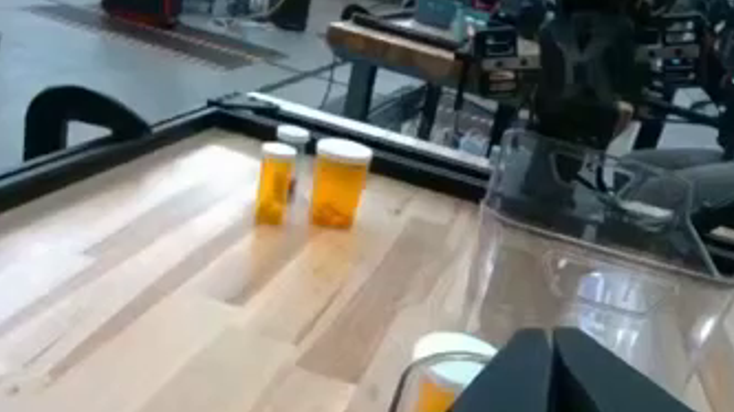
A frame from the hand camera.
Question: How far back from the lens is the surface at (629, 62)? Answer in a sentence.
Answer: The camera is 22.0 inches from the surface at (629, 62).

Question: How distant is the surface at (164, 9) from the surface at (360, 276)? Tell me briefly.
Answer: approx 205.6 inches

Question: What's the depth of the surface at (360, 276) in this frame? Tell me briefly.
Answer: About 21.6 inches from the camera.

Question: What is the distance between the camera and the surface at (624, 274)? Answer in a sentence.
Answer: That's 17.0 inches.

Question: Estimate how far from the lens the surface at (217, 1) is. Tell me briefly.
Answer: Roughly 222.1 inches from the viewpoint.

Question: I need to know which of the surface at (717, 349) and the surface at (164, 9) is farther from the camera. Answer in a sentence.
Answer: The surface at (164, 9) is further away.

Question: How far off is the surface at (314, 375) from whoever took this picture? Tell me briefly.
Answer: Approximately 16.4 inches.

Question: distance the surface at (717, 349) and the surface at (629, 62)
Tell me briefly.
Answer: Straight line: 9.6 inches.

